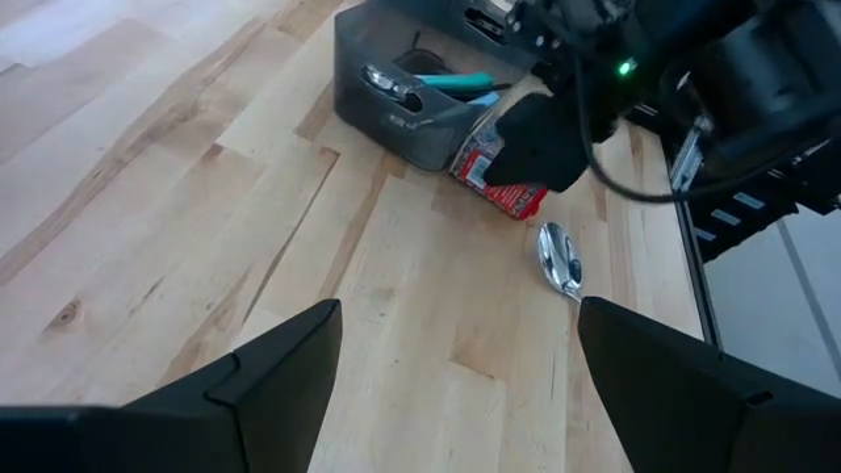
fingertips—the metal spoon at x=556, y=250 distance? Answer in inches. 10.8 in
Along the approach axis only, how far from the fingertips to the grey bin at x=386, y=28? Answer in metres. 0.394 m
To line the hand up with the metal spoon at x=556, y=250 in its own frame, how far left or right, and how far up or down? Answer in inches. 4.0 in right; 3.0 in down
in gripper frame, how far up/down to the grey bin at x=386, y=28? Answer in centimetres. 11.3 cm up
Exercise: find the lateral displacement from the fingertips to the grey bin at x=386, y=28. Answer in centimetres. 5.0 cm left
